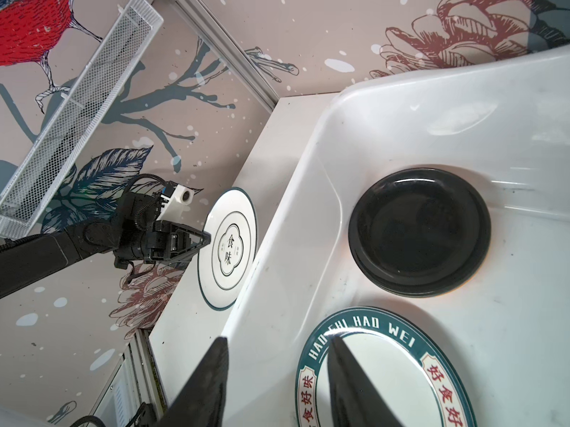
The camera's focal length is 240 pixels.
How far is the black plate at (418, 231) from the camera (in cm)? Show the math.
True size ≈ 14.6 cm
Opposite edges: (419, 168), (419, 297)
Size in pixels = 297 - 168 = 129 px
Distance from the camera = focal length × true size / size in pixels = 240 × 14.6 / 129 = 27.2 cm
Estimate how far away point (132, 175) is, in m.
0.579
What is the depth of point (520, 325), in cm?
22.2
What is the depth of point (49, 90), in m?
0.460
